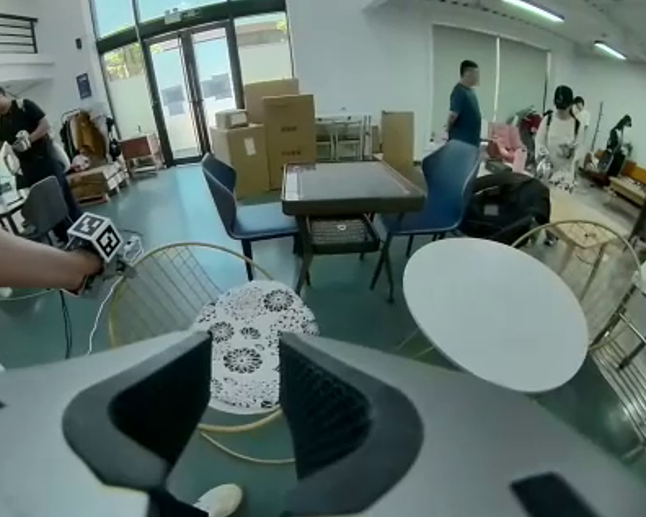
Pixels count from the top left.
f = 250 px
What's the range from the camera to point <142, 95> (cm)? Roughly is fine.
283 centimeters

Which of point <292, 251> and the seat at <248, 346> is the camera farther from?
Point <292, 251>

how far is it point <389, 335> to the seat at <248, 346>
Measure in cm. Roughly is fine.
93 centimeters

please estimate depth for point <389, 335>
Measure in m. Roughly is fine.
1.39 meters

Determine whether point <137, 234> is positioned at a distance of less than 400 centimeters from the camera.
Yes

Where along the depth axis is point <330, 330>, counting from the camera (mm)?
1420 millimeters

